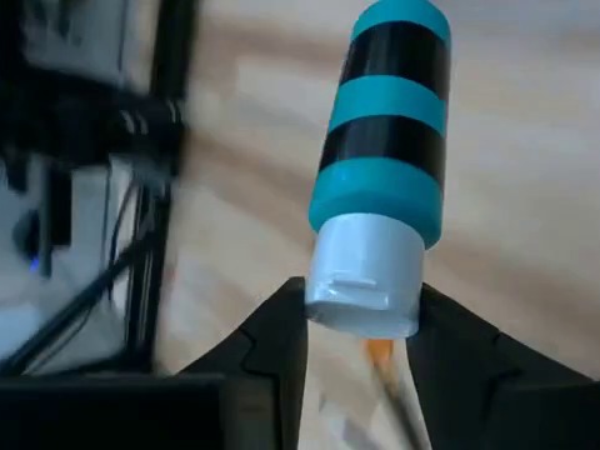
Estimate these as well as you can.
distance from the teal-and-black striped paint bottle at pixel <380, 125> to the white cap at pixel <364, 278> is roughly 1.5 in
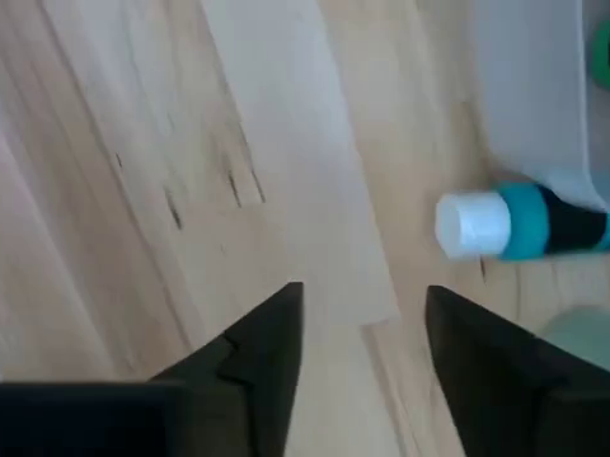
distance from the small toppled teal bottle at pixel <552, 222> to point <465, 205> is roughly 1.4 in
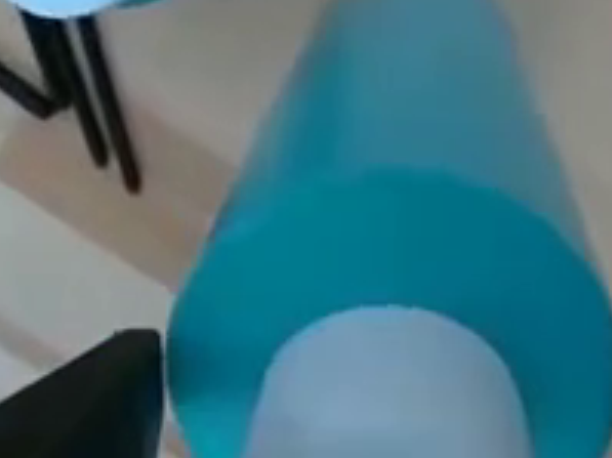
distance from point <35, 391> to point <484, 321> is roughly 1.7 in
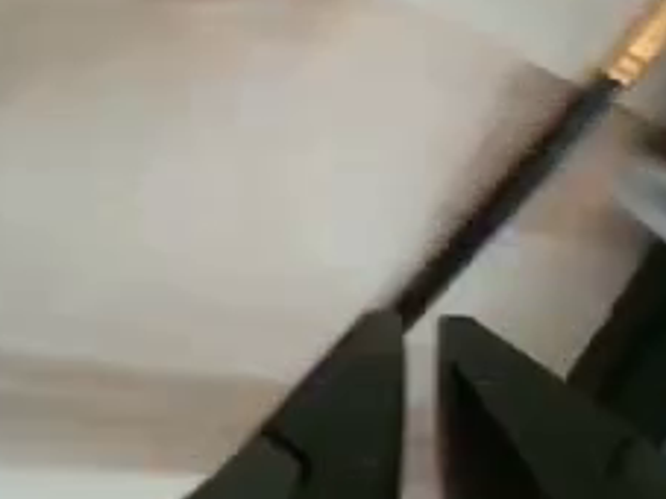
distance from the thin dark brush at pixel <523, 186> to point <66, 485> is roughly 3.7 in
